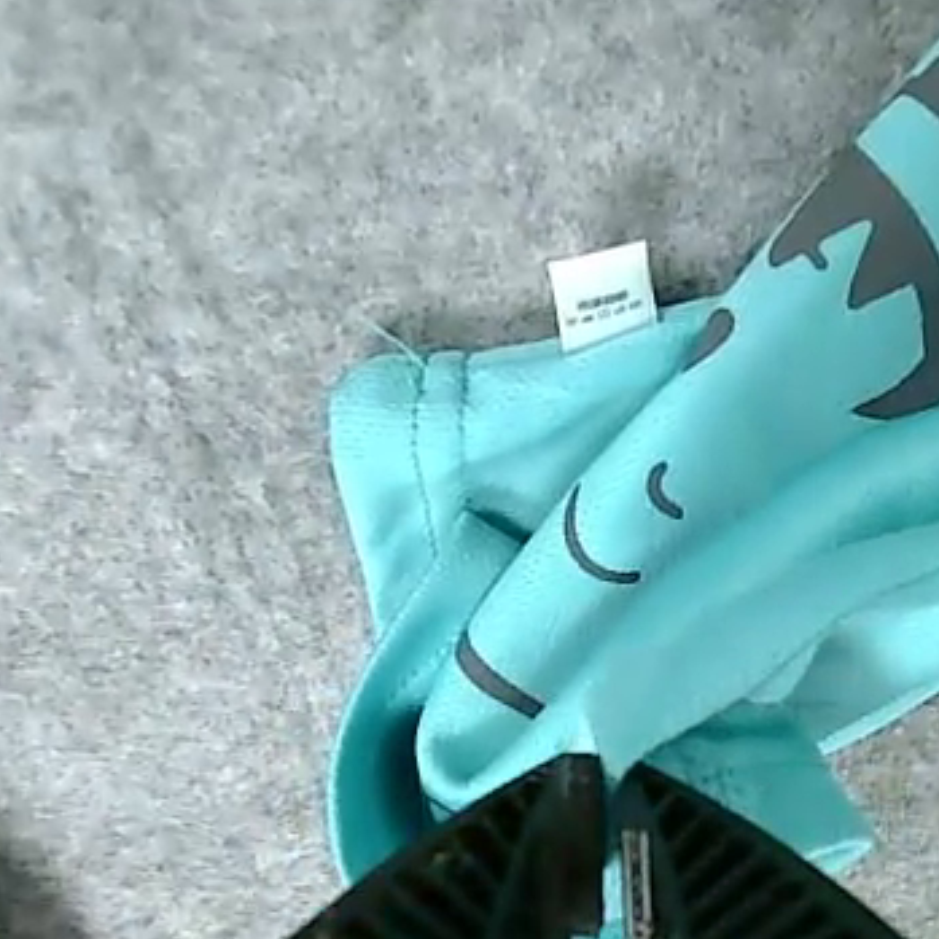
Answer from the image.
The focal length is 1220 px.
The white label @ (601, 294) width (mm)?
Around 15 mm.

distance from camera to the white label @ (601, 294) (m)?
Around 0.181 m.

